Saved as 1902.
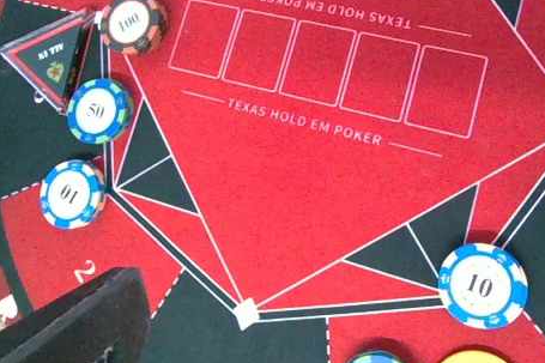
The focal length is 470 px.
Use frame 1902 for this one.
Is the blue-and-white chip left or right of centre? Right.
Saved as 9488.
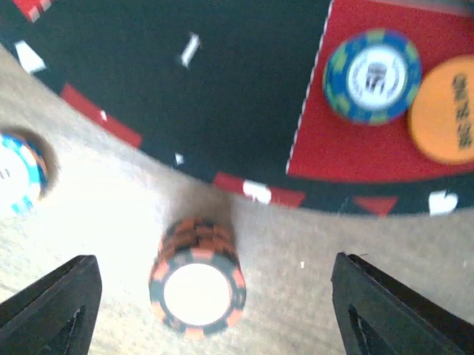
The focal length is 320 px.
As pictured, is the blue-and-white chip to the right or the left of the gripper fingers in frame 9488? Left.
